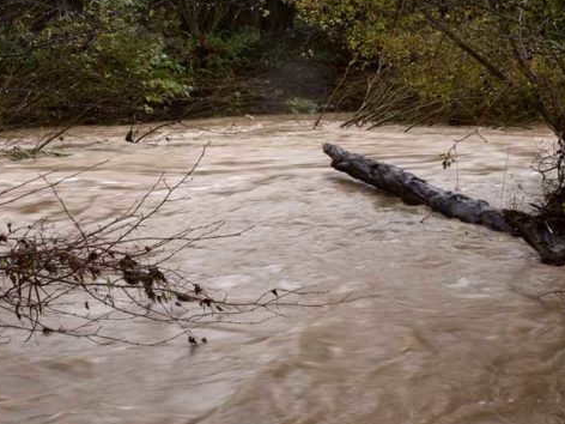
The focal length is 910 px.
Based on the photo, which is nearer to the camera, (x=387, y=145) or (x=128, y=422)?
(x=128, y=422)

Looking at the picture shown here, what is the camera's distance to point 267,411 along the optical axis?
182 inches

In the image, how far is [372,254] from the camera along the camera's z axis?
24.9ft

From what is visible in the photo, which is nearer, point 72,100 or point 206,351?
point 206,351

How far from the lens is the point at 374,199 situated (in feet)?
32.1

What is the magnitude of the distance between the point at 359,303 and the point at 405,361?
1069 millimetres

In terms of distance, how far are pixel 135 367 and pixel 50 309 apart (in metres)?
0.77

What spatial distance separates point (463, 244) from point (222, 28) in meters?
15.3

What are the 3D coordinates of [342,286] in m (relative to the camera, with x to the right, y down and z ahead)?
(0.45, 0.55, 6.70)

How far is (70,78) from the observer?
13731 mm

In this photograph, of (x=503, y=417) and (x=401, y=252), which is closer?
(x=503, y=417)

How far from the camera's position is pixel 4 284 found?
20.9 ft

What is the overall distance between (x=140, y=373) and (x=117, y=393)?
0.28 m

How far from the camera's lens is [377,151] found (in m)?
13.7

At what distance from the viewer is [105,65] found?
51.7 ft

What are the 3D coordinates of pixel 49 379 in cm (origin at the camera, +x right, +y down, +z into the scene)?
(-127, 91, 494)

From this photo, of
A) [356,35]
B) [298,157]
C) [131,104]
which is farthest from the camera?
[131,104]

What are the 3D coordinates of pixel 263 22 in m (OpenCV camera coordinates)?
(-0.47, -4.81, 22.88)

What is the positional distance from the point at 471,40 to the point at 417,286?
2265mm

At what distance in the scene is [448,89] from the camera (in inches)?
346

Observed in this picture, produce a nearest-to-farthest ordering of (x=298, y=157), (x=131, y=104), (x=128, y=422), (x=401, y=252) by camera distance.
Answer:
(x=128, y=422), (x=401, y=252), (x=298, y=157), (x=131, y=104)

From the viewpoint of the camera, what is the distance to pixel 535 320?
595 centimetres

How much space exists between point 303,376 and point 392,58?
291 inches
